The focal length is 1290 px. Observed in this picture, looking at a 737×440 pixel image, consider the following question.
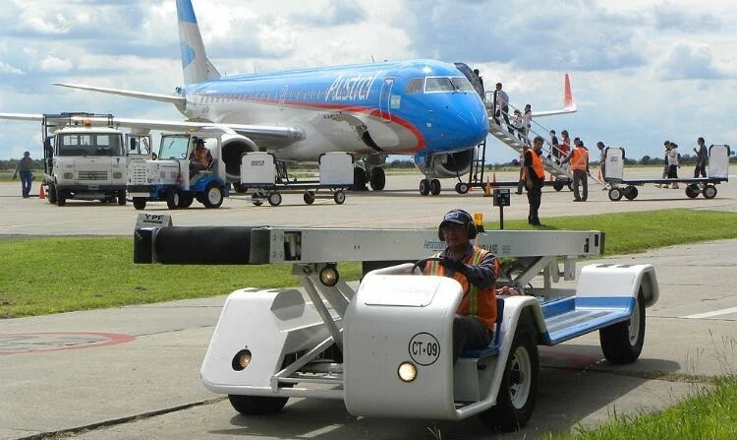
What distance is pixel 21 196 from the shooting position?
48.3 metres

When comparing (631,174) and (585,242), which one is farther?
(631,174)

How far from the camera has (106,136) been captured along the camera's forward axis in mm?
38531

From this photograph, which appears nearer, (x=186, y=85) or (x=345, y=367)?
(x=345, y=367)

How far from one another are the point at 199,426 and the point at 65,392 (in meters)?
1.49

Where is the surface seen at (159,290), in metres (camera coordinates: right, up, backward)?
(-2.70, -0.92, -16.75)

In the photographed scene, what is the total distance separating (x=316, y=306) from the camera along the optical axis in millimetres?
8016

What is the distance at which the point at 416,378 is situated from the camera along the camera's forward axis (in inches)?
278

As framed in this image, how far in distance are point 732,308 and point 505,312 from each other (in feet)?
23.1

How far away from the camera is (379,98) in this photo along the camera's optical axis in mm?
40688

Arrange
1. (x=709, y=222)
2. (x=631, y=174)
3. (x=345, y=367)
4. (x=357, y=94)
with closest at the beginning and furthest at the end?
(x=345, y=367), (x=709, y=222), (x=357, y=94), (x=631, y=174)

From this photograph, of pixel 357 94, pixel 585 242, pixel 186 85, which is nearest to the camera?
pixel 585 242

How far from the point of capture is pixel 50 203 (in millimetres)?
39812

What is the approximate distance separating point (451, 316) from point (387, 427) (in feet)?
4.15

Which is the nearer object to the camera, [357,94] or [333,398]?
[333,398]

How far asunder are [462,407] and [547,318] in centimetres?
261

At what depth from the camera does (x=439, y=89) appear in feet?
130

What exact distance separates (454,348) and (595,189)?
41.8 meters

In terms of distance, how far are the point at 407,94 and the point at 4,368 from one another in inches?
1200

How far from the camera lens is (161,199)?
3488 centimetres

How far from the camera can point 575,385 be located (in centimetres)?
952

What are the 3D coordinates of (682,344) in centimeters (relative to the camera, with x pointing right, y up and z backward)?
(277, -109, -1144)

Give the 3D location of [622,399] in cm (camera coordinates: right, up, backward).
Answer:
(175, -123, -891)
